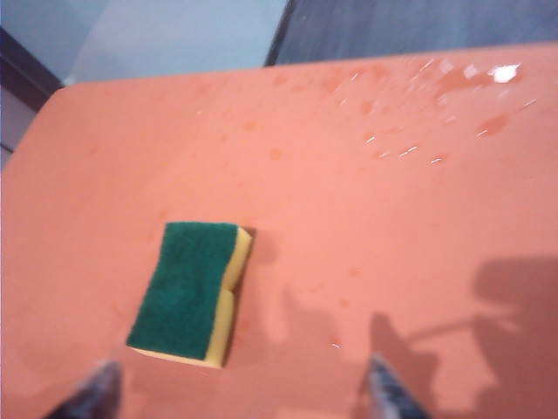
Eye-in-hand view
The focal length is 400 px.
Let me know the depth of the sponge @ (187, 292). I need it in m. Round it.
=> About 0.30 m.
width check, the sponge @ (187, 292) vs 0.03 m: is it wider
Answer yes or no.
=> Yes.
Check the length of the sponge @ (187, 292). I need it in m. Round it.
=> About 0.10 m.
